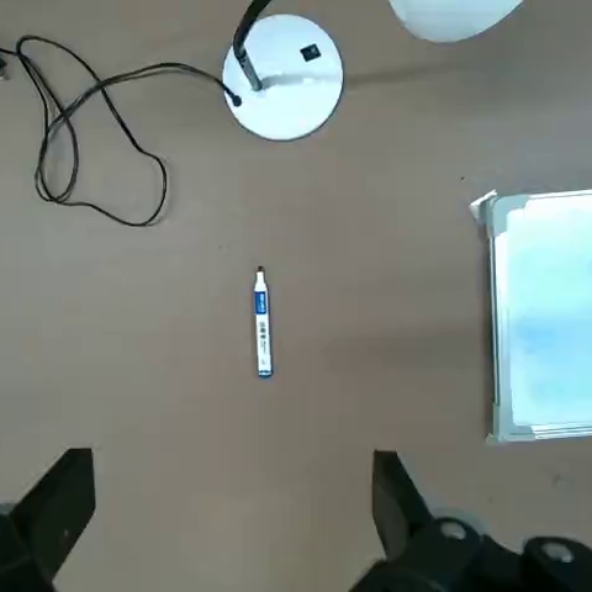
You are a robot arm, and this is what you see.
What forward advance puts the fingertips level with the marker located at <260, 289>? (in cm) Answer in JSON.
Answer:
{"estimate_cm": 43.4}
